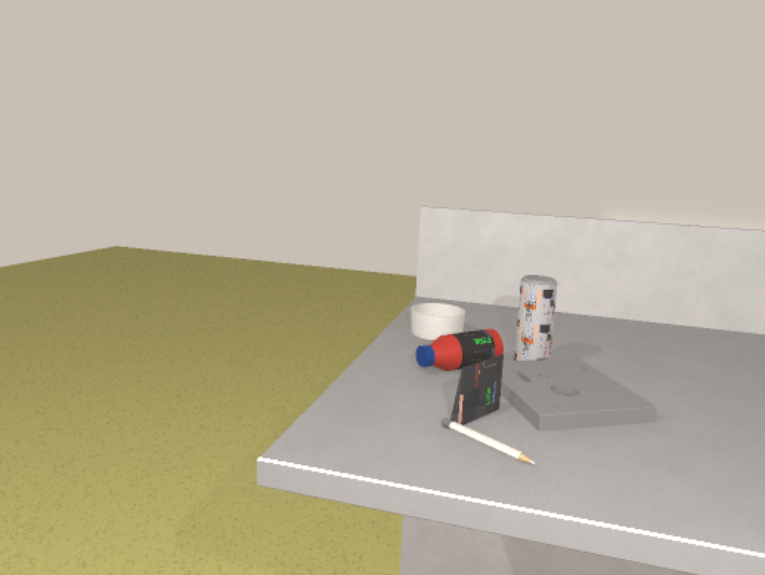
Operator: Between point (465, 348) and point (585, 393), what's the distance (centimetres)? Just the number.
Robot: 17
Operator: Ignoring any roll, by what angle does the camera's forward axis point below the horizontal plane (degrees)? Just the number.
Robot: 13
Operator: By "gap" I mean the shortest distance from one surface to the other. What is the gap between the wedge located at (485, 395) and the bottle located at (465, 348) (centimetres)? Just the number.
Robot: 10
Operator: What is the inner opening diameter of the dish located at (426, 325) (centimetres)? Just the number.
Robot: 9
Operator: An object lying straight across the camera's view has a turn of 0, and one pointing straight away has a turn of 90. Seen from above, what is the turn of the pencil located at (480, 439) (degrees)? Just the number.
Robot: 46
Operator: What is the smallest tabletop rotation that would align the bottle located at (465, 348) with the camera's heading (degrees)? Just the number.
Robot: 60
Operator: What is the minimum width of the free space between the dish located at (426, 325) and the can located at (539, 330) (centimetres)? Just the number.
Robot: 12
